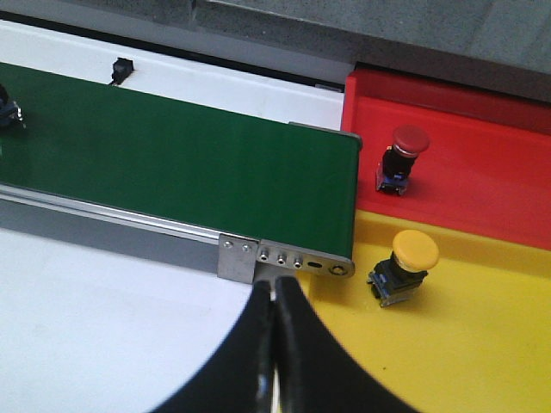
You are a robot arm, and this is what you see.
Given the surface at 41,393 and the surface at 494,233, return the one closer to the camera.
Answer: The surface at 41,393
Nearer to camera: the surface at 470,53, or the surface at 493,280?
Answer: The surface at 493,280
Judging by depth only, is the surface at 269,314 nearer to the viewer than the surface at 106,76?
Answer: Yes
Along the viewing direction, how far away is the surface at 312,364?
Answer: Approx. 7.5 centimeters
